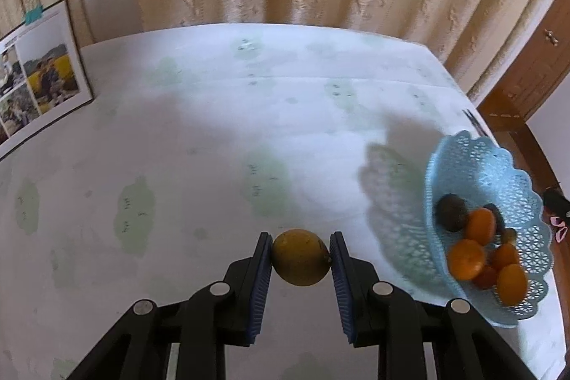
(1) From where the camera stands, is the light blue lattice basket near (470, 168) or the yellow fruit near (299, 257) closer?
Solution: the yellow fruit
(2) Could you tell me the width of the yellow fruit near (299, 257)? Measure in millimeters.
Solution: 27 mm
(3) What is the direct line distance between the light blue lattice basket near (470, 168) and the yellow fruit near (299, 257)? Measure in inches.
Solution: 10.4 in
